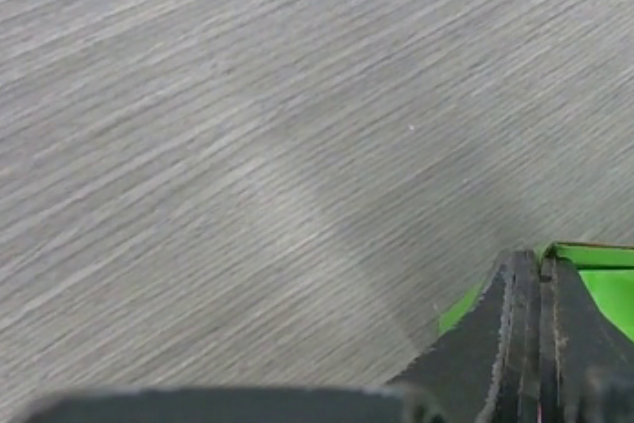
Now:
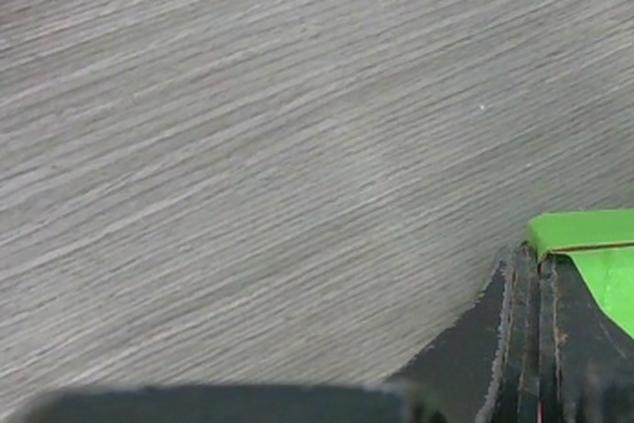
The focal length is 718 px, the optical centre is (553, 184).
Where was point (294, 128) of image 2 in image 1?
[219, 172]
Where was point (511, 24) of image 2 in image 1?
[429, 39]
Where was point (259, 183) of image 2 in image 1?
[190, 234]
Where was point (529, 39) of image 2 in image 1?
[449, 52]
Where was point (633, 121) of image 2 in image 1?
[560, 124]
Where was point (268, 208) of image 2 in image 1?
[204, 260]
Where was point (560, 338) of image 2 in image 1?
on the gripper
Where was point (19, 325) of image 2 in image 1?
out of view
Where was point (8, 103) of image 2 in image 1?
out of view
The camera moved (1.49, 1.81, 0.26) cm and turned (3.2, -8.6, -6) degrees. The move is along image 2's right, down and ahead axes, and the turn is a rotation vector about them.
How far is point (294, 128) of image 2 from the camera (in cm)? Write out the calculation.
Match in image 1: (219, 172)
Lens distortion: small
Corrected for the turn = (219, 172) rotated by (-3.2, 8.6, 6) degrees = (343, 184)
Parallax in y = 184 - 128 = 56 px
Pixels from centre = 184 - 184 = 0 px
Depth = (focal length · move down - pixels from centre · move ahead) / parallax = (718 · 1.81 - 0 · 0.26) / 56 = (1299.58 - 0) / 56 = 1299.58 / 56 = 23.2 cm
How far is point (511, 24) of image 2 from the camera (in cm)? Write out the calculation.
Match in image 1: (429, 39)
Lens distortion: small
Corrected for the turn = (429, 39) rotated by (-3.2, 8.6, 6) degrees = (552, 76)
Parallax in y = 76 - 24 = 52 px
Pixels from centre = 76 - 184 = -108 px
Depth = (focal length · move down - pixels from centre · move ahead) / parallax = (718 · 1.81 - (-108) · 0.26) / 52 = (1299.58 - (-28.08)) / 52 = 1327.66 / 52 = 25.5 cm
